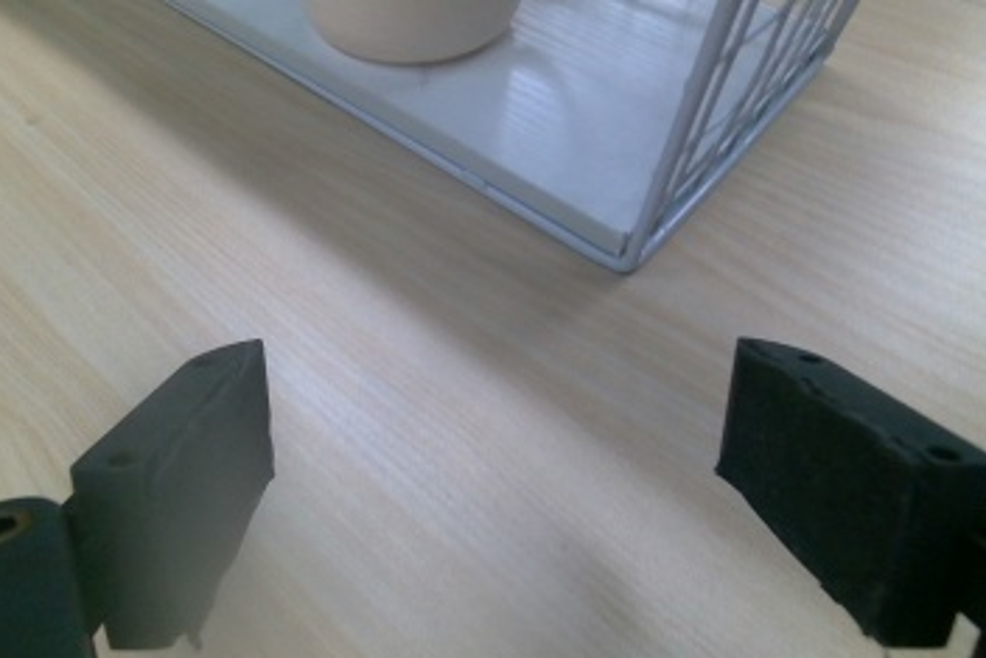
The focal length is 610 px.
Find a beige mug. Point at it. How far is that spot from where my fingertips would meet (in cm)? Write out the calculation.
Where the fingertips would meet: pixel (492, 371), depth: about 11.2 cm
Beige mug: pixel (390, 32), depth: about 20.7 cm
Forward = object depth - fingertip depth = 20.7 - 11.2 = 9.5 cm
Right of the fingertips: about -2.7 cm
Down from the fingertips: about -11.0 cm
Total distance = sqrt(forward^2 + right^2 + down^2) = sqrt(9.5^2 + (-2.7)^2 + (-11.0)^2) = 14.8 cm
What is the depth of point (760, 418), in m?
0.089
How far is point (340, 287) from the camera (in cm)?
18.3
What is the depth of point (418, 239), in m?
0.194
